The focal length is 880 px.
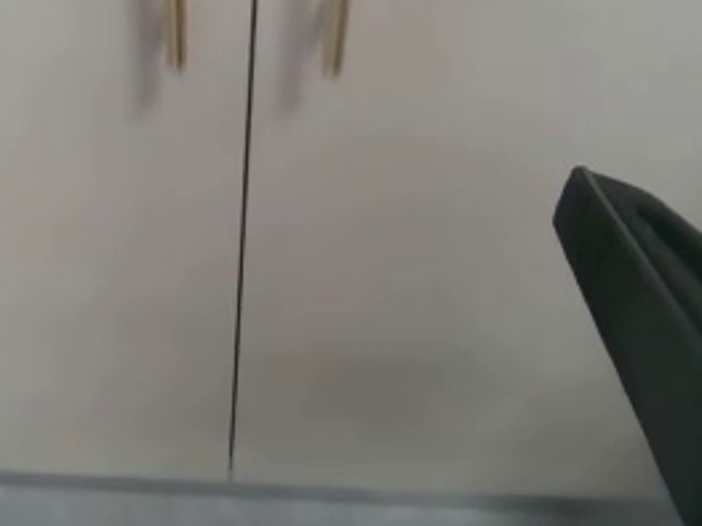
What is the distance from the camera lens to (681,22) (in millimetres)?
486

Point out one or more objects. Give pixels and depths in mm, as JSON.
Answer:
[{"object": "white cupboard doors", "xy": [527, 150], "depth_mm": 536}]

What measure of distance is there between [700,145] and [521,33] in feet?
0.461

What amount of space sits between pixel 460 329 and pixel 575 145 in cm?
16.8

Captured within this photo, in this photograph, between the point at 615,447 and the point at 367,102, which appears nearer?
the point at 367,102

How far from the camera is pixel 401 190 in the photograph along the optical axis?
547 mm

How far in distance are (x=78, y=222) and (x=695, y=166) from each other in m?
0.374

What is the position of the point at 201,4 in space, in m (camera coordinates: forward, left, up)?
(0.442, 0.078, 0.134)

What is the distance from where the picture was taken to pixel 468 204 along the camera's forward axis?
56.3 cm

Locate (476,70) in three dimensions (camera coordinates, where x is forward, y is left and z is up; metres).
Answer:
(0.492, -0.065, 0.104)

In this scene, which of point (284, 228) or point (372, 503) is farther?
point (372, 503)

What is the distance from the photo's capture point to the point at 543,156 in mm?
541

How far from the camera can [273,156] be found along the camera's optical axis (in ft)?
1.696

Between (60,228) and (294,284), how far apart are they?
163 mm

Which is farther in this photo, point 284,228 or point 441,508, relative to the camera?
point 441,508

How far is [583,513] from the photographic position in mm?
932

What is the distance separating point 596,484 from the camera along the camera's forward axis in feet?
2.660

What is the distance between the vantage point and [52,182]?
1.671 ft
